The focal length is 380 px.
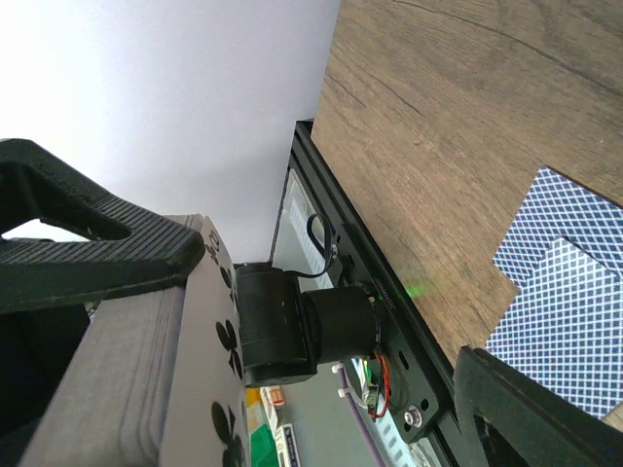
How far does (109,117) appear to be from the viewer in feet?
1.503

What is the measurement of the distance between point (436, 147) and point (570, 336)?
0.142 metres

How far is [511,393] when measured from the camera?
0.072 meters

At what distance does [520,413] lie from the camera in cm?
6.9

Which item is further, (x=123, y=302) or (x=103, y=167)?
(x=103, y=167)

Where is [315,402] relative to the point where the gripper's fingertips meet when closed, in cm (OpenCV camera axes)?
(0.7, 19.3, 41.5)

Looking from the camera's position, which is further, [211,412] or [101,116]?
[101,116]

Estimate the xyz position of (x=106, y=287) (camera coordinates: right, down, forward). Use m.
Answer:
(-0.040, 0.011, 0.074)

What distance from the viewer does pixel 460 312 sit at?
0.816ft

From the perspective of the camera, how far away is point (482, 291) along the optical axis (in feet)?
0.757

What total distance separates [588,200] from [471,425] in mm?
132

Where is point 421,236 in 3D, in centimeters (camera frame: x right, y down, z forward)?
(8.4, 0.3, 28.4)

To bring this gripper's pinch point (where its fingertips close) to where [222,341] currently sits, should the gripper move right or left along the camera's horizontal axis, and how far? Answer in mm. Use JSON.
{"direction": "left", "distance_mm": 20}

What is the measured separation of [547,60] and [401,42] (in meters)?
0.136

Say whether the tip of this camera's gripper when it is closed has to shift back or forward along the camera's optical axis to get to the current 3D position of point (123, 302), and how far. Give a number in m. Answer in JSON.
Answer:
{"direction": "back", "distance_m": 0.022}

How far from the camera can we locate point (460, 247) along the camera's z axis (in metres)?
0.246

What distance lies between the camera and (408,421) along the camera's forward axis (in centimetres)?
28.5

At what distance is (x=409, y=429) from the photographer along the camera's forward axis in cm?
29.8

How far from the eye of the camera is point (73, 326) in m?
0.140

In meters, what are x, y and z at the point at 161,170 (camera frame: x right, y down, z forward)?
(-0.207, -0.087, 0.527)

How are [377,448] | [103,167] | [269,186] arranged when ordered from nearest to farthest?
[377,448] < [103,167] < [269,186]

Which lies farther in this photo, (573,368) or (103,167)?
(103,167)

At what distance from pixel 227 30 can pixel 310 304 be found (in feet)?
1.079

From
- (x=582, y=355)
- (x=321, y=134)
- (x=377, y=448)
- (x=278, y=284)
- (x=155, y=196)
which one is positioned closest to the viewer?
(x=582, y=355)

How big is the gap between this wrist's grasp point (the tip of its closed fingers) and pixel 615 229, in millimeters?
148

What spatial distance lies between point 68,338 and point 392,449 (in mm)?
293

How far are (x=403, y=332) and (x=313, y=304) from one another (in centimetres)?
7.3
